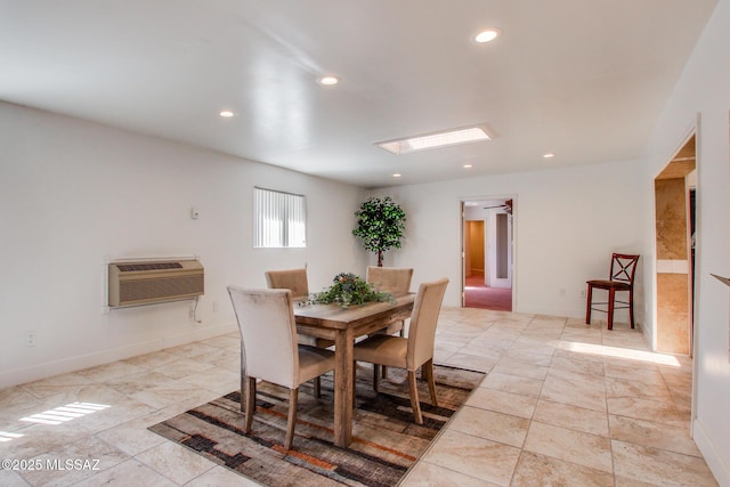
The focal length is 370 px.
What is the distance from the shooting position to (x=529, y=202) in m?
6.08

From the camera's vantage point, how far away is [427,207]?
7070 millimetres

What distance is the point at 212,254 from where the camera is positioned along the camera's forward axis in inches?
184

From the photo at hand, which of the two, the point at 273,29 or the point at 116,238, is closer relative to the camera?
the point at 273,29

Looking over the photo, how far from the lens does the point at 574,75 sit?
102 inches

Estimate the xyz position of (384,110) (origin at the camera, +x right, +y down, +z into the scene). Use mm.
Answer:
(176, -1177, 3229)

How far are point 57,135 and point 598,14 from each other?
4.28 m

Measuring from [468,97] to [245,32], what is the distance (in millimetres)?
1771

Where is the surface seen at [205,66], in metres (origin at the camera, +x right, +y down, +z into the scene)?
(-1.05, -1.17, 2.42)

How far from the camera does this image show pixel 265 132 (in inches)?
154

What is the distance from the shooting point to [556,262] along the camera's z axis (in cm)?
588

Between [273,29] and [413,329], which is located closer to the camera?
[273,29]

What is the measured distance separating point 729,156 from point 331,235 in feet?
18.2

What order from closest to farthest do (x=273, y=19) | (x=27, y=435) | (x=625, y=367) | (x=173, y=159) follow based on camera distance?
1. (x=273, y=19)
2. (x=27, y=435)
3. (x=625, y=367)
4. (x=173, y=159)

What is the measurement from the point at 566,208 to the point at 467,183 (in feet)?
5.45

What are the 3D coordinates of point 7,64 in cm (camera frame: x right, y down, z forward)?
(-233, -117, 239)

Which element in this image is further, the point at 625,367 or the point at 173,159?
the point at 173,159

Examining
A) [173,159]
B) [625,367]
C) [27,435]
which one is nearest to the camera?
[27,435]

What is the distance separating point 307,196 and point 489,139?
3189 mm

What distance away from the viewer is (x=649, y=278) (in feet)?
14.2

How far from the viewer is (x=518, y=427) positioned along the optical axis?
2381 mm

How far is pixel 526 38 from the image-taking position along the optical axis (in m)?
2.11

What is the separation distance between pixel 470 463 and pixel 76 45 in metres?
3.28
